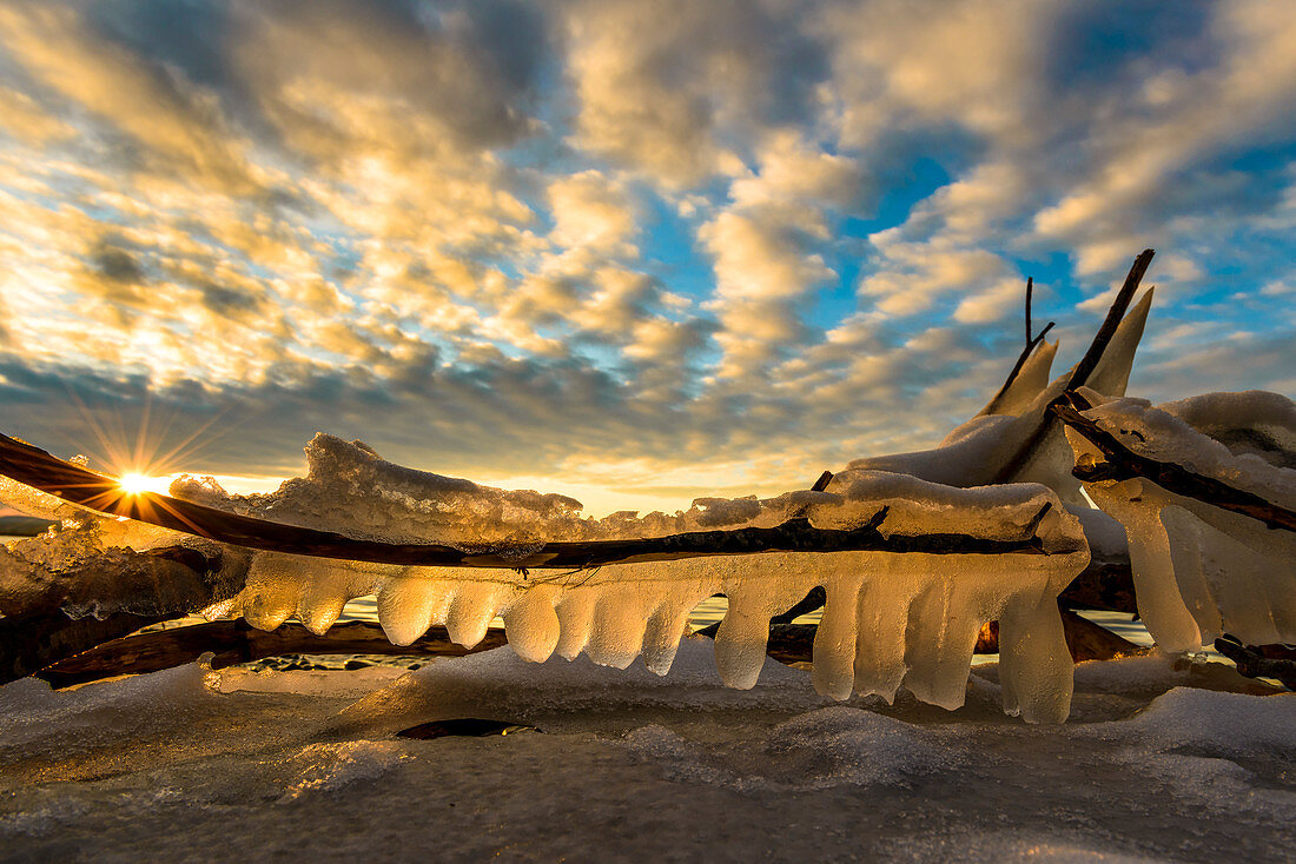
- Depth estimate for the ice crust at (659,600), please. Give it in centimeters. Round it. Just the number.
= 71
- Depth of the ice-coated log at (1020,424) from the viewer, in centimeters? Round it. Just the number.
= 94
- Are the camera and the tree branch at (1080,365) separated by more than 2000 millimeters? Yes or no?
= no
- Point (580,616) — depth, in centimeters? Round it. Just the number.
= 71
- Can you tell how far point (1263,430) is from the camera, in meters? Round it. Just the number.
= 0.76
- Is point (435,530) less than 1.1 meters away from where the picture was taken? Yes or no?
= yes
